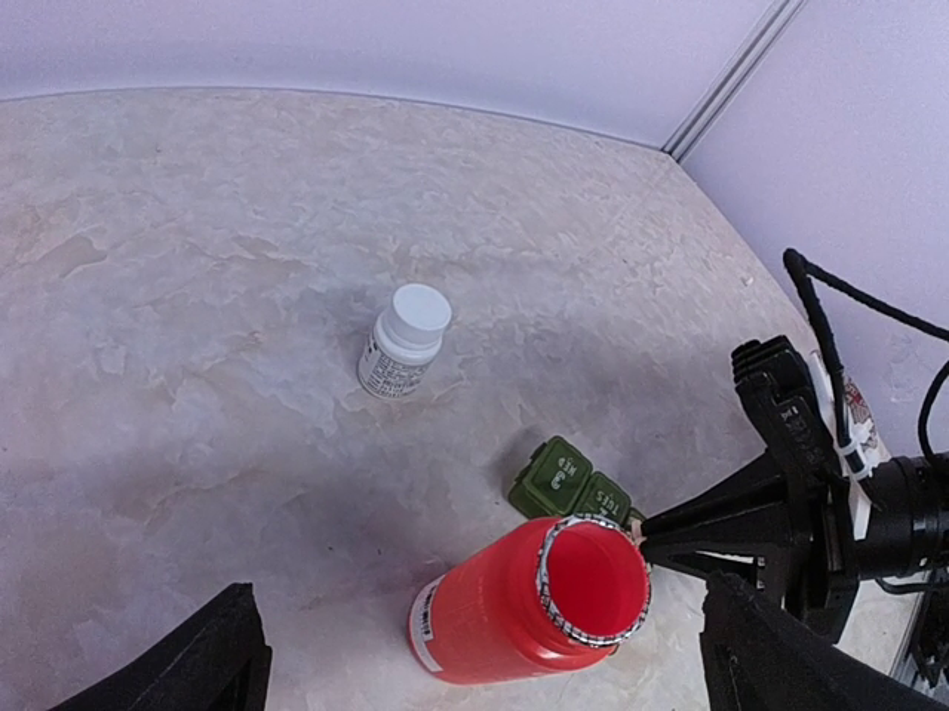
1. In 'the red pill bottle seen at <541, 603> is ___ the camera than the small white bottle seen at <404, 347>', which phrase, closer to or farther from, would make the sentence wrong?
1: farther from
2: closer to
1
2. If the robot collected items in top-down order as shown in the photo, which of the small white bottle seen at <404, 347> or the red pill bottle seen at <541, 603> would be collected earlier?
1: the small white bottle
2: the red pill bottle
1
